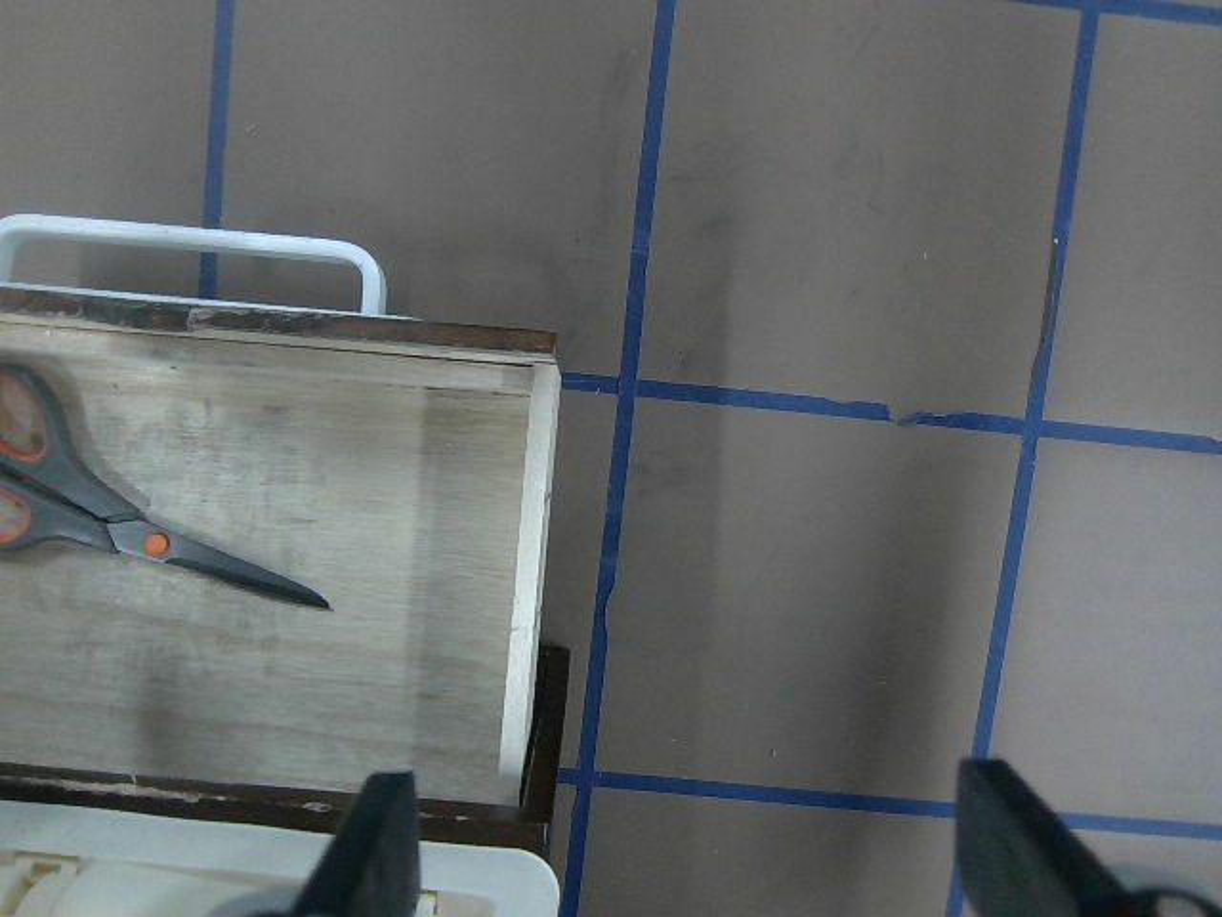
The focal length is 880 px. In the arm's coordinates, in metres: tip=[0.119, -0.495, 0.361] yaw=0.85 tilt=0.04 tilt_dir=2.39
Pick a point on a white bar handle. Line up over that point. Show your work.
White bar handle: pixel (20, 228)
Where the gripper would land: (637, 522)
Offset right in the image ~ -0.260 m
Offset up in the image ~ 0.147 m
Image right, in the arm's axes = (cos(yaw), sin(yaw)) = (cos(0.85), sin(0.85)) = (0.660, 0.751)
Image up, in the arm's axes = (-sin(yaw), cos(yaw)) = (-0.751, 0.660)
Move = offset right * image right + offset up * image up = -0.260 * (0.660, 0.751) + 0.147 * (-0.751, 0.660) = (-0.282, -0.098) m
Goal = tip + move = (0.119, -0.495) + (-0.282, -0.098) = (-0.163, -0.593) m
Distance to move = sqrt((-0.282)**2 + (-0.098)**2) = 0.299 m
Lined up already (within 0.02 m)? 0.299 >= 0.02, so no
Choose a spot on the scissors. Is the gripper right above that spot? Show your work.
Scissors: pixel (52, 497)
Where the gripper would land: (637, 522)
Offset right in the image ~ -0.266 m
Offset up in the image ~ 0.030 m
Image right, in the arm's axes = (cos(yaw), sin(yaw)) = (cos(0.85), sin(0.85)) = (0.660, 0.751)
Image up, in the arm's axes = (-sin(yaw), cos(yaw)) = (-0.751, 0.660)
Move = offset right * image right + offset up * image up = -0.266 * (0.660, 0.751) + 0.030 * (-0.751, 0.660) = (-0.198, -0.180) m
Goal = tip + move = (0.119, -0.495) + (-0.198, -0.180) = (-0.079, -0.675) m
Distance to move = sqrt((-0.198)**2 + (-0.180)**2) = 0.268 m
Lined up (within 0.02 m)? 0.268 >= 0.02, so no
